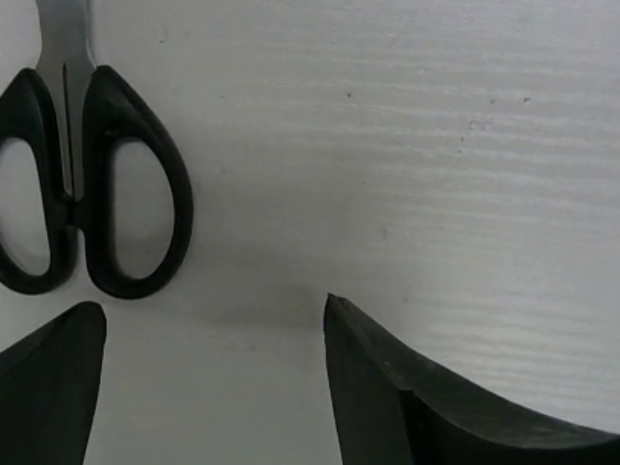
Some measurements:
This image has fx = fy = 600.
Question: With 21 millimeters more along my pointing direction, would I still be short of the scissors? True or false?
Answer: true

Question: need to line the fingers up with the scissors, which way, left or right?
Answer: left

